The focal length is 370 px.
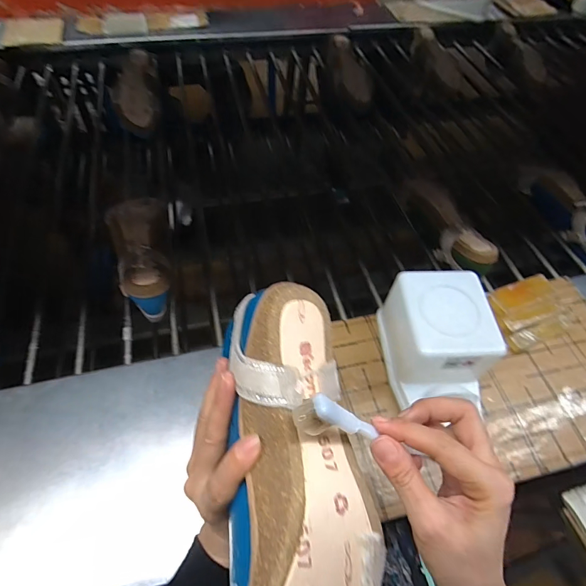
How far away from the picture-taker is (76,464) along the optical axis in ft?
1.330

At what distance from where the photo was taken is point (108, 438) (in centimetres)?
41.8

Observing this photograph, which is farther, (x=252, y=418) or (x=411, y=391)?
(x=411, y=391)

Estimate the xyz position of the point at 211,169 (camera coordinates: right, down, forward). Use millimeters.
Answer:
(-236, -360, 1078)

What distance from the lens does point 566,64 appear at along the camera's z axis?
1238mm

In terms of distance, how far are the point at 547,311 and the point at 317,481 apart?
45.1 cm

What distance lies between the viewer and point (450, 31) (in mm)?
1193

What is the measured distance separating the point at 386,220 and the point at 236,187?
17.53 inches

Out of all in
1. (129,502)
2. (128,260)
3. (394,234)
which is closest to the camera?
(129,502)

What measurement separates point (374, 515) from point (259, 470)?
78 mm

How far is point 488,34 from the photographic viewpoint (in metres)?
1.159

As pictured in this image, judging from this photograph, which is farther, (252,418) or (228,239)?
(228,239)

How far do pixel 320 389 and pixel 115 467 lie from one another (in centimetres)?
29.2

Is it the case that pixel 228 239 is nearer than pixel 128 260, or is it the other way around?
pixel 128 260

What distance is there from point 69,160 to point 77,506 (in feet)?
2.264

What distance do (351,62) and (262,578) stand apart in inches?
41.78

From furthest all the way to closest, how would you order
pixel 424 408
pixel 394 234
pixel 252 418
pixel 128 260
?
pixel 394 234, pixel 128 260, pixel 424 408, pixel 252 418

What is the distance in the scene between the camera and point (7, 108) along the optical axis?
2.904ft

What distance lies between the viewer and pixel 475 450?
0.239 m

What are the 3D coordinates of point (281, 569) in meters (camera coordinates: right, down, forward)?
(-0.006, 0.138, 0.184)

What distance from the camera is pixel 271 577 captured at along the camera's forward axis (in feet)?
0.594

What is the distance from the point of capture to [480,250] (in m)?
0.586

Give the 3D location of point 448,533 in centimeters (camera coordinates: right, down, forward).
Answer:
(8.9, 13.7, 21.1)
